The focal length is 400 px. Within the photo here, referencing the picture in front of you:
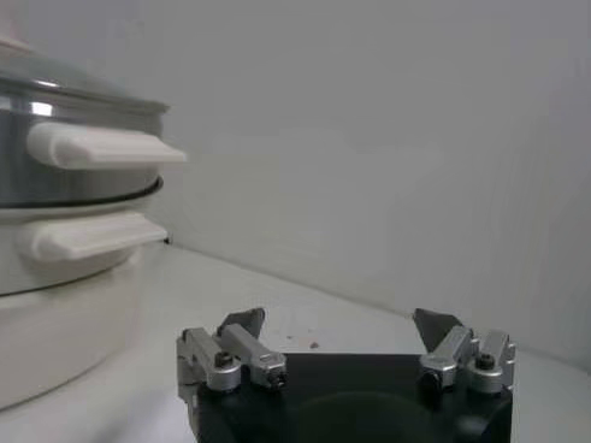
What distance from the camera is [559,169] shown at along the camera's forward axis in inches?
17.51

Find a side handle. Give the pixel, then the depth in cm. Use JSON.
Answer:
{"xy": [101, 145], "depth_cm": 23.5}

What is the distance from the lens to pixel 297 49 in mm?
547

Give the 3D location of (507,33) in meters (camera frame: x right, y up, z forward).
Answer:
(0.245, 0.217, 0.444)

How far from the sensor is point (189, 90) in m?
0.613

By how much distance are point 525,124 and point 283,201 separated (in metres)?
0.326

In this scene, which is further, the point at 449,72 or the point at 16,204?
the point at 449,72

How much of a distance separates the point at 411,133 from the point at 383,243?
150mm

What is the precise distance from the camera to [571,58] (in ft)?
1.392

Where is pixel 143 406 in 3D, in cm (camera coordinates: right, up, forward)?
(-11.2, -13.7, 30.2)

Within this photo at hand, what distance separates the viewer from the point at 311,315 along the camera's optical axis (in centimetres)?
49.2

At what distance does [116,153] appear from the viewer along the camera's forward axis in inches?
9.43

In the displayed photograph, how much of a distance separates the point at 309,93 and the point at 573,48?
0.315m

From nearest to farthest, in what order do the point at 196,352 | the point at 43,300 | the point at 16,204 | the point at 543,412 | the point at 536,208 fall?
the point at 196,352
the point at 16,204
the point at 43,300
the point at 543,412
the point at 536,208

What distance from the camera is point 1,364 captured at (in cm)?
26.2

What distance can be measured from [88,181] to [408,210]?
0.378 metres

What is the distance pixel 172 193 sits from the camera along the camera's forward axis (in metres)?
0.646

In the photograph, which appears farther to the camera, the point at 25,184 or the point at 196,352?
the point at 25,184
